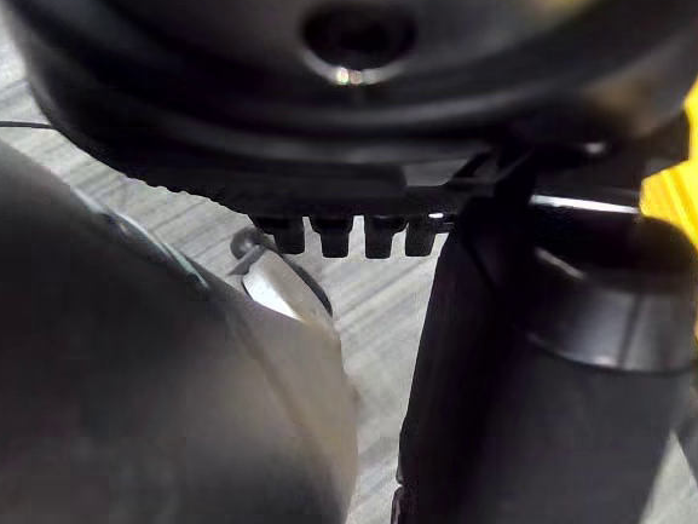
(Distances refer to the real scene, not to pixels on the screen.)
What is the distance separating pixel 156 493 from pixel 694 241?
2.034ft

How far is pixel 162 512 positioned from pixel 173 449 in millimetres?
11

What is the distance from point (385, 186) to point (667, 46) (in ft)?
0.131

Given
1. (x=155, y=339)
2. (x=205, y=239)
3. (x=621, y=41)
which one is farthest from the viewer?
(x=205, y=239)

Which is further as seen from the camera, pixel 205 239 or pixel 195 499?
pixel 205 239

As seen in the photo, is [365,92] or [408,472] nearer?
[365,92]

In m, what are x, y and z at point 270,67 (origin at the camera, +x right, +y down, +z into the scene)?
(-0.009, -0.022, 0.042)

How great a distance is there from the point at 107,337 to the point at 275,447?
0.205 feet

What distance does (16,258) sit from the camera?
0.191 ft

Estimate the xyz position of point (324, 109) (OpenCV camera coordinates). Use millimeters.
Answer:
(-3, -18, 45)

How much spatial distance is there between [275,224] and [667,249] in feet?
0.326

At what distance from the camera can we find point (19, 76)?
1.720 feet

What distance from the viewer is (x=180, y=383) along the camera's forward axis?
82 mm

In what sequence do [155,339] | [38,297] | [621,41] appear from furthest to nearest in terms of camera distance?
1. [155,339]
2. [38,297]
3. [621,41]

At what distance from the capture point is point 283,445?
0.113 meters

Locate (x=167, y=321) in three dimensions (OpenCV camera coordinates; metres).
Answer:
(-0.043, 0.014, 0.087)

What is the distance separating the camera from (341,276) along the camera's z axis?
1.944ft

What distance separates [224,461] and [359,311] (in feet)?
1.708

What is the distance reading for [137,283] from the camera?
0.278 feet

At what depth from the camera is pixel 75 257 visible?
70mm

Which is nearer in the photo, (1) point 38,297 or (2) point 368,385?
(1) point 38,297

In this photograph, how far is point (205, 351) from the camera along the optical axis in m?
0.097

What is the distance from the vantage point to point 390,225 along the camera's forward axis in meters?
0.127
